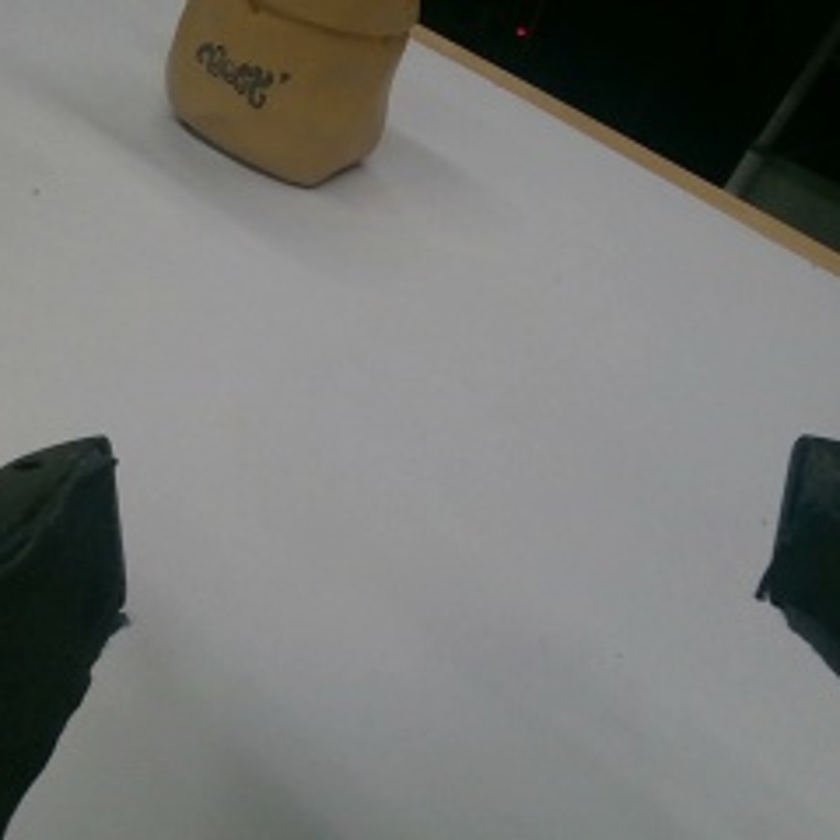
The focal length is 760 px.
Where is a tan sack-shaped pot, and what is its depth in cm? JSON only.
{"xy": [278, 61], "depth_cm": 25.6}
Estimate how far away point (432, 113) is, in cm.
38.1
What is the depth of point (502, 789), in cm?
14.2
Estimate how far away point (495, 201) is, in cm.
32.8
